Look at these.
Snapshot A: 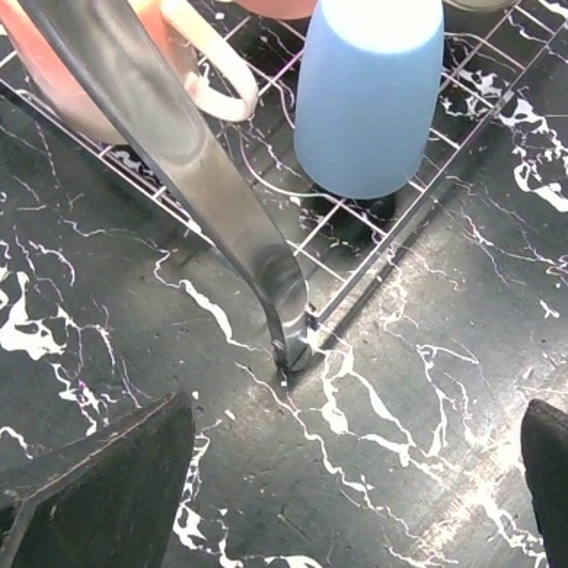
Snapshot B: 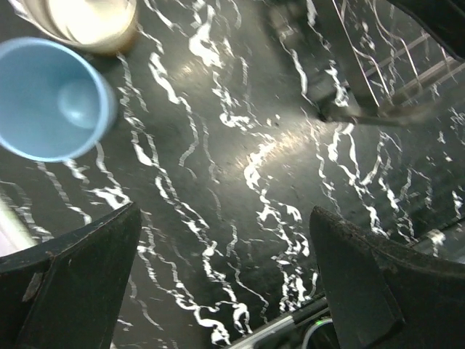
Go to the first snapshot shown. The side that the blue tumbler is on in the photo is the right.
